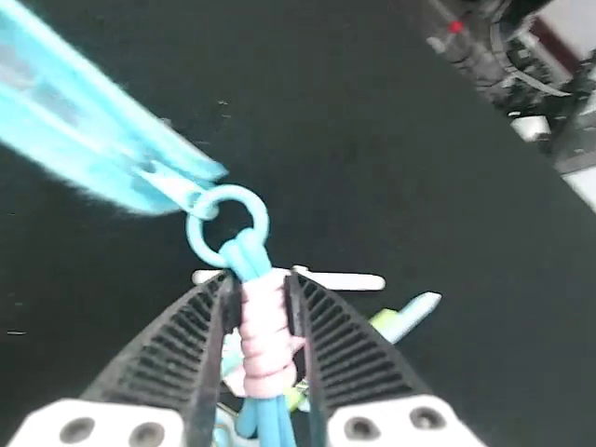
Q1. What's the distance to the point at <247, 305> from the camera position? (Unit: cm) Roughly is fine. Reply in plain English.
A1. Somewhere near 13 centimeters.

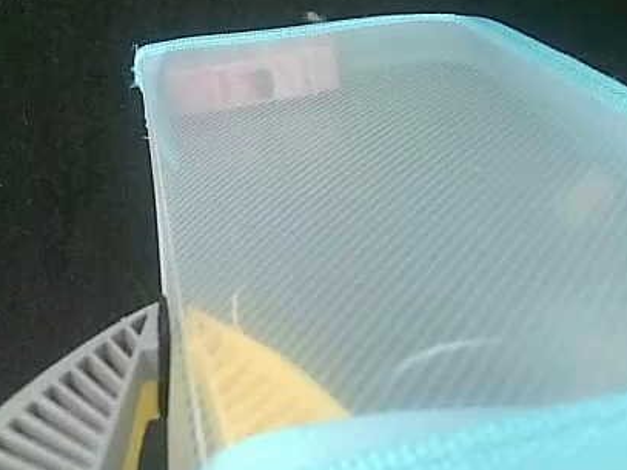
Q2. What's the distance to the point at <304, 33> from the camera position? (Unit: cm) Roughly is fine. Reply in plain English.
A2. Somewhere near 24 centimeters.

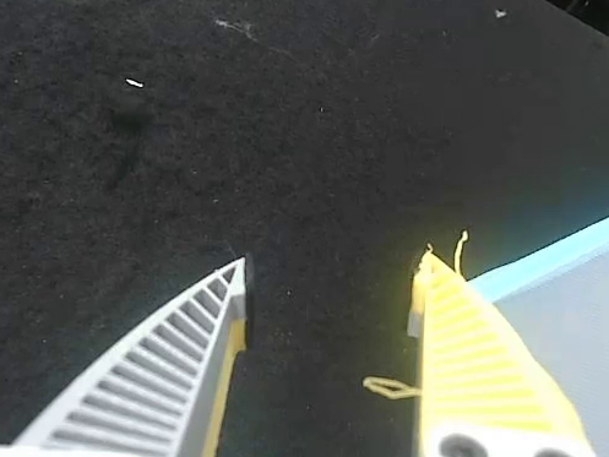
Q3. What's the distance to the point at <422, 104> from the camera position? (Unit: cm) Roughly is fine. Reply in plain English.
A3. Somewhere near 30 centimeters.

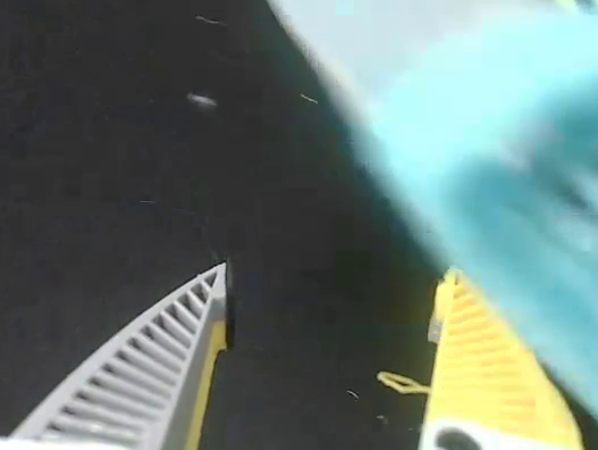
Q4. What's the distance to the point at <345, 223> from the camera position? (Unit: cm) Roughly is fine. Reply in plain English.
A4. Somewhere near 26 centimeters.

